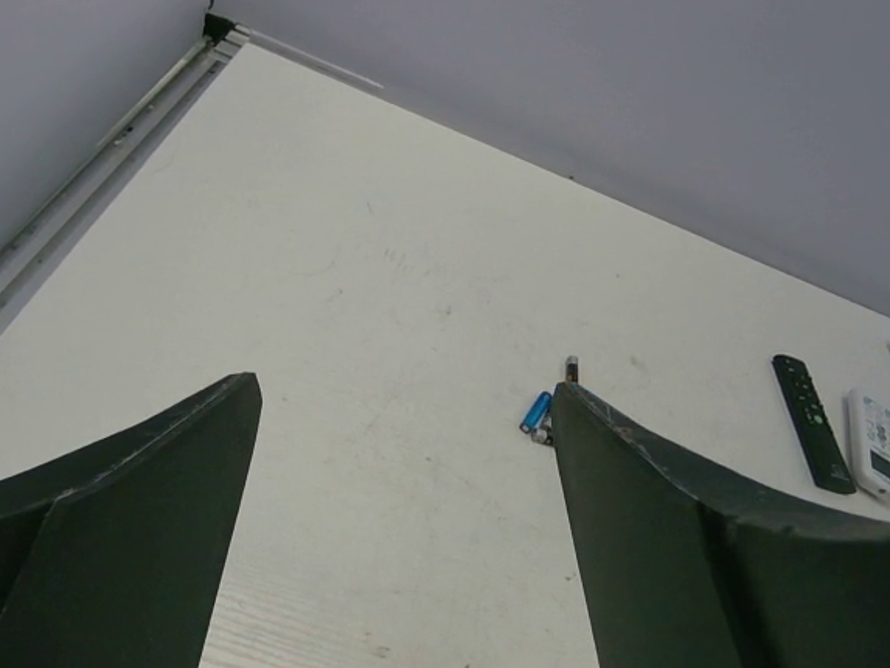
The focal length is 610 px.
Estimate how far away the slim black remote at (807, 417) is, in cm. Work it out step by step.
Physical size ≈ 15.1 cm
Opposite edges: (782, 355), (838, 493)
Size in pixels = √((838 - 782)² + (493 - 355)²) = 149 px
Distance = focal length · physical size / size in pixels = 610 · 15.1 / 149 = 61.8 cm
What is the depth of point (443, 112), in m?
0.753
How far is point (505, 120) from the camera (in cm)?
74.6
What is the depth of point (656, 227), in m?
0.742
